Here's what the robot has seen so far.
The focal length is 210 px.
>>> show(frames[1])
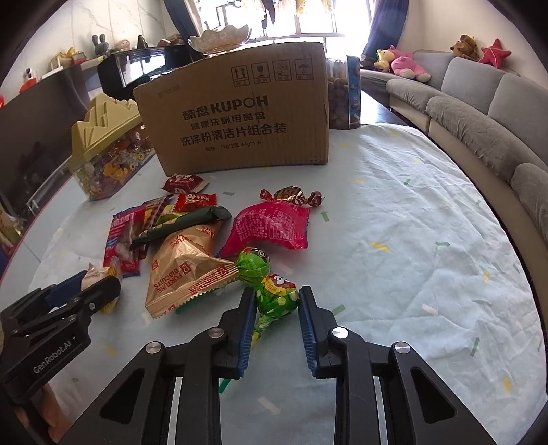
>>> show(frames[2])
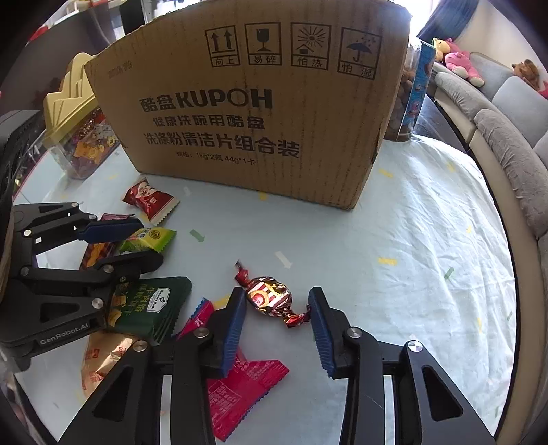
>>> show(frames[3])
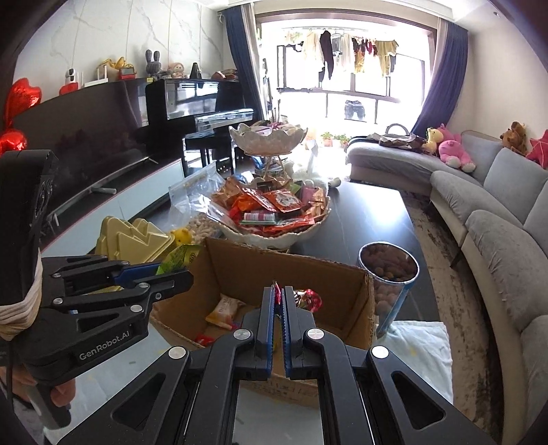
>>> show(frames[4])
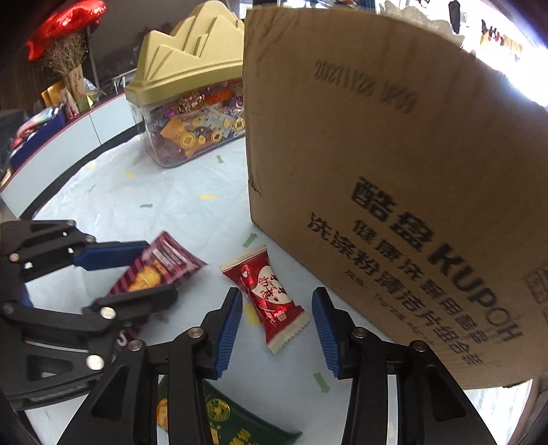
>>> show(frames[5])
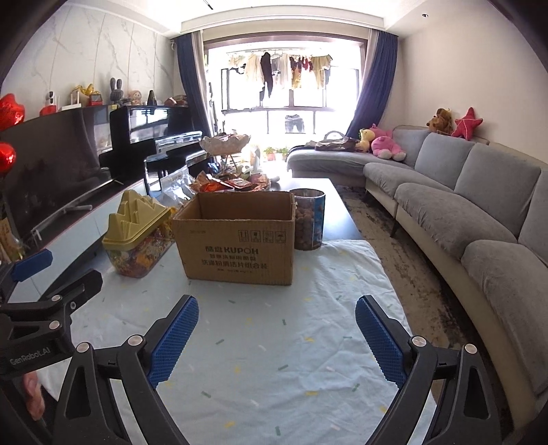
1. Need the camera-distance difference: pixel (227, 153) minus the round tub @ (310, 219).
178 mm
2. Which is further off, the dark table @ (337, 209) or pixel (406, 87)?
Pixel (406, 87)
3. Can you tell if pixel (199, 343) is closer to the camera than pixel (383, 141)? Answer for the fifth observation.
Yes
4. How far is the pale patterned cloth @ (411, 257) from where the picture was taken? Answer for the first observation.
140 mm
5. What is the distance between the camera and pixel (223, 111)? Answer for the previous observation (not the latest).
204 mm
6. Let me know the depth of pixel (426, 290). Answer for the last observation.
873 mm
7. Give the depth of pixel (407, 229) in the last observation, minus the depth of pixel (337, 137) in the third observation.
-2288 mm
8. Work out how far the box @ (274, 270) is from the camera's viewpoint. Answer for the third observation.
279 mm
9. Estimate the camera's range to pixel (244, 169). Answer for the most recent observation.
1043 mm
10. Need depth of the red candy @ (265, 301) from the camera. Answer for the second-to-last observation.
117 mm
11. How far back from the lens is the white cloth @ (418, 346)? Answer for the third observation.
266 mm
